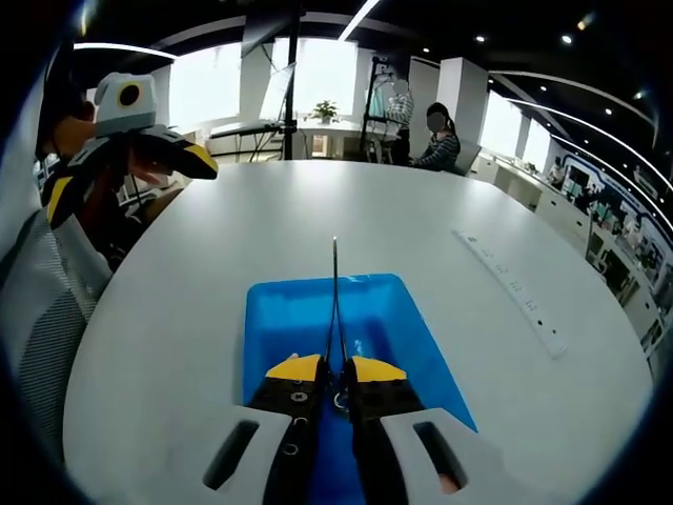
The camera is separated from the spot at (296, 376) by 83 millimetres.
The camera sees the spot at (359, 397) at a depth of 70 millimetres.
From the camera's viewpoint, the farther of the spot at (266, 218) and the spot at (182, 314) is the spot at (266, 218).
